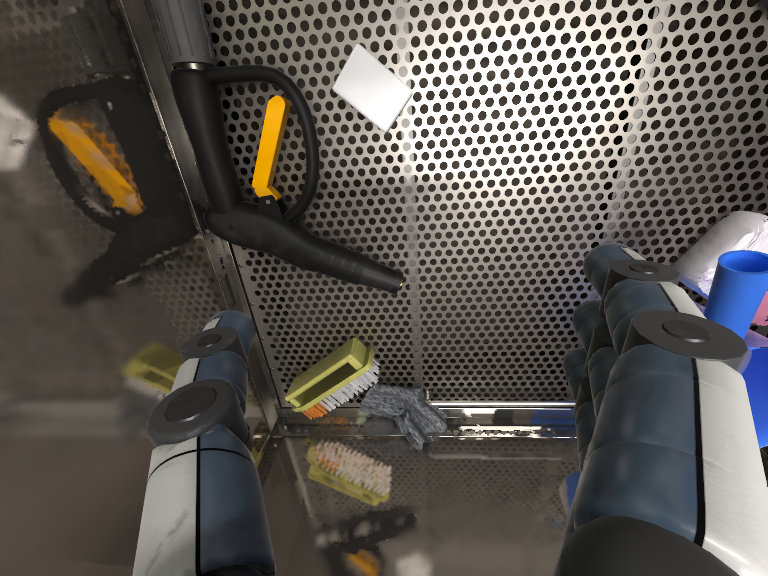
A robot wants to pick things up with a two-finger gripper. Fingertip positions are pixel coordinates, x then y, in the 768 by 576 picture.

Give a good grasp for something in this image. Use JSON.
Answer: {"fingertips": [[355, 122], [394, 57]]}

